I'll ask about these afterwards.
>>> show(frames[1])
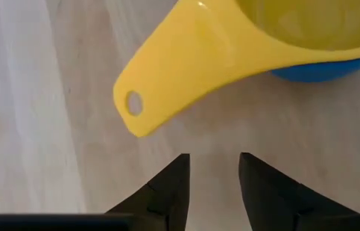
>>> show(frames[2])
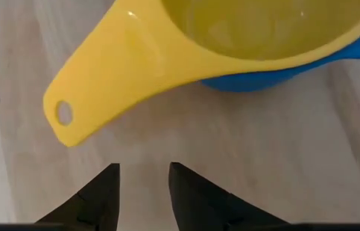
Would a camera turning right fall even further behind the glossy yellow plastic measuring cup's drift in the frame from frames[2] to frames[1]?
no

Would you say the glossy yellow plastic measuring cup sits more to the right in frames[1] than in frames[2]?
yes

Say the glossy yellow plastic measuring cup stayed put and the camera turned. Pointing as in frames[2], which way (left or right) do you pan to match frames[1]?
left

